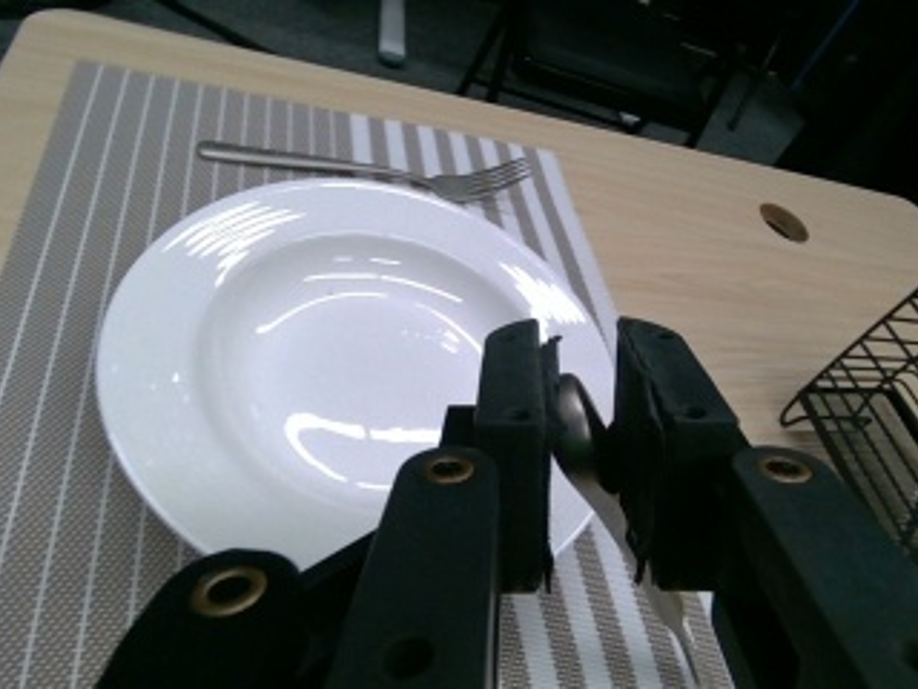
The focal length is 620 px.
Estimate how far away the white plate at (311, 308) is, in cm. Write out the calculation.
Real span ~ 20.3 cm
Opposite edges: (120, 453), (529, 252)
Span in the image = sqrt((529 - 120)**2 + (453 - 252)**2) = 456 px
Depth = focal length * real span / span in the image = 620 * 20.3 / 456 = 27.6 cm
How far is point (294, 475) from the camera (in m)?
0.240
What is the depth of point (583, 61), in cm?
109.2
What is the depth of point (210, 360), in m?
0.247
